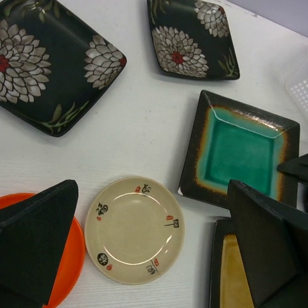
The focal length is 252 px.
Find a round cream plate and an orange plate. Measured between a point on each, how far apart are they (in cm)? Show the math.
Round cream plate: pixel (135, 229), depth ≈ 37.2 cm
Orange plate: pixel (68, 269), depth ≈ 31.9 cm
Gap across the image ≈ 9.0 cm
Depth gap = 37.2 − 31.9 = 5.3 cm
Distance = √(gap across the image² + depth gap²) = √(9.0² + 5.3²) = 10.4 cm
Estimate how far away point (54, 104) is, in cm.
36.3
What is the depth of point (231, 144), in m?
0.47
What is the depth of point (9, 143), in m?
0.34
